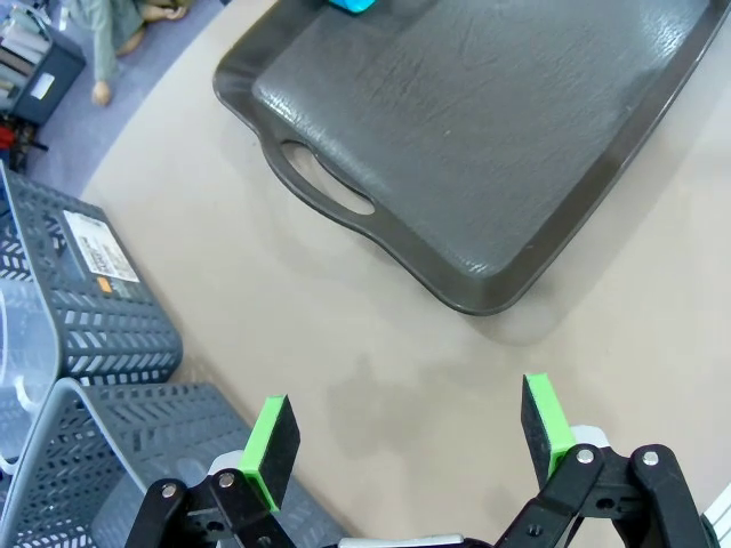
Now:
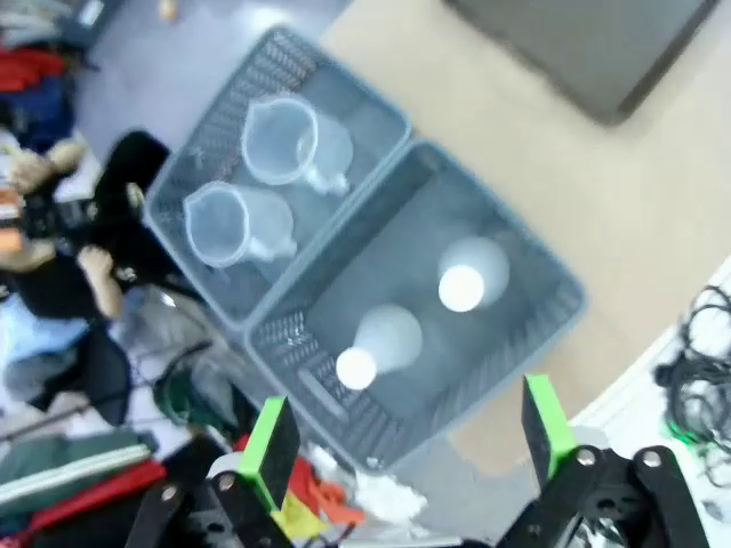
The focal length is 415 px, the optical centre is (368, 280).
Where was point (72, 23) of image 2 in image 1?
[23, 94]
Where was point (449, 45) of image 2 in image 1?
[227, 173]
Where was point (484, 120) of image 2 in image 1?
[261, 306]
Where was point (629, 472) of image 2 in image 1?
on the gripper
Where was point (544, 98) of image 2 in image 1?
[360, 265]
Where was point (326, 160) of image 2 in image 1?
[37, 364]
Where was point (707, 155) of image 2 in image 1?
[685, 351]
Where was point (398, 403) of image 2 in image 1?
out of view
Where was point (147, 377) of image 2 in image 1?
hidden
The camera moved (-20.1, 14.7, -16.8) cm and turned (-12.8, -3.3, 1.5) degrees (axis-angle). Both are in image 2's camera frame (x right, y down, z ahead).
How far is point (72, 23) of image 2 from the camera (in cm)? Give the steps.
In image 1: (23, 94)
Lens distortion: too large to triangulate
Depth by eye ≈ 166.3 cm
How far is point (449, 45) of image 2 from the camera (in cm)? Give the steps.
In image 1: (227, 173)
Lens distortion: too large to triangulate
Depth by eye ≈ 46.0 cm
